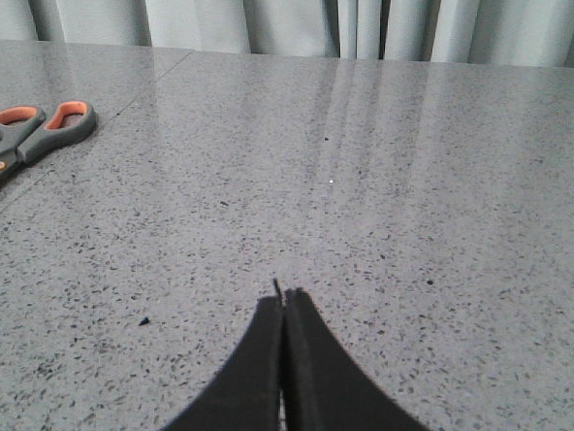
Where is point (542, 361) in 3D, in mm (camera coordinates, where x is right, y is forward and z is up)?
(100, 189, -57)

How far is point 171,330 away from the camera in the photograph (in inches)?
7.85

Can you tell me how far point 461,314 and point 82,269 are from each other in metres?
0.177

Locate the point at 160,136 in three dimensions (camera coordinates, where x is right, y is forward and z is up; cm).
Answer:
(-9.9, 37.0, 6.2)

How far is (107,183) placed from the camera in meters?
0.303

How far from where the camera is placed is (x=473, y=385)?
179 mm

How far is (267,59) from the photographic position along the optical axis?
1.894ft

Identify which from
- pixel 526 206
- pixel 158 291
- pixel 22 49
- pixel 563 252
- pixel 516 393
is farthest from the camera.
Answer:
pixel 22 49

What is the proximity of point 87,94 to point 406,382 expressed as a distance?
0.401m

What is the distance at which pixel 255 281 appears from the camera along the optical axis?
0.226 m

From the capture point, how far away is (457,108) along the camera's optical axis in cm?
43.6

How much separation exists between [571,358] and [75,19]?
0.657 metres

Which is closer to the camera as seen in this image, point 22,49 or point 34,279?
point 34,279

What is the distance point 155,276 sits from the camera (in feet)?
0.749

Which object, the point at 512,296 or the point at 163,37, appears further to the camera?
the point at 163,37

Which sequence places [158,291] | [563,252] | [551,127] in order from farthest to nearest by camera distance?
[551,127], [563,252], [158,291]

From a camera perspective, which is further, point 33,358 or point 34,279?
point 34,279

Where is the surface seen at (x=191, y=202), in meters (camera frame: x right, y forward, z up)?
(-0.058, 0.286, 0.008)

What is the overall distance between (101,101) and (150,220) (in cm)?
22.1

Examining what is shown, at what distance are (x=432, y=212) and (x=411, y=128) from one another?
0.436ft

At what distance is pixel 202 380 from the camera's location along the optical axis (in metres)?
0.179

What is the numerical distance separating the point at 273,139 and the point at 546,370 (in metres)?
0.245

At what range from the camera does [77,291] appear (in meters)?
0.218
